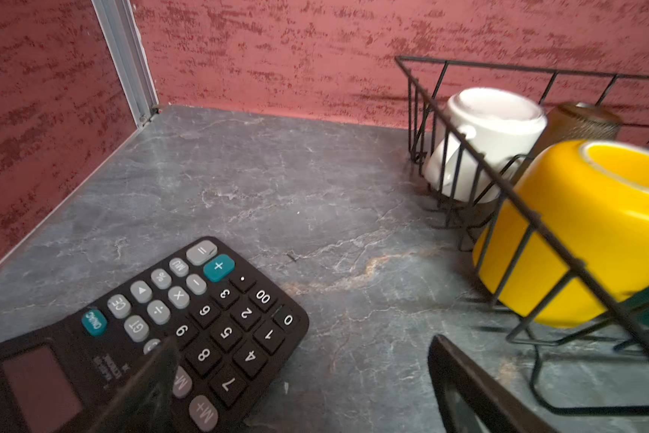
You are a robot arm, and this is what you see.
Depth-wise, along the approach, the black calculator lies in front of the fingers by 2.9 inches.
The white mug lies ahead of the gripper tips, along the gripper axis, by 6.6 inches.
In the gripper frame, the vertical correction needed to align with the white mug is 2.0 inches up.
Relative to the gripper, the black calculator is on the left.
Horizontally, the white mug is offset from the gripper to the right.
